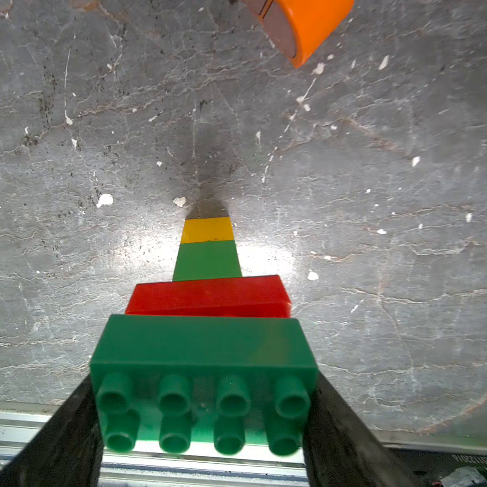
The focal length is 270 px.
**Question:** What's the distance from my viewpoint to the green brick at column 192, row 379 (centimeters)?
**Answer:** 7.5 cm

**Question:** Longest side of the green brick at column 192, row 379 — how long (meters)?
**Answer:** 0.062 m

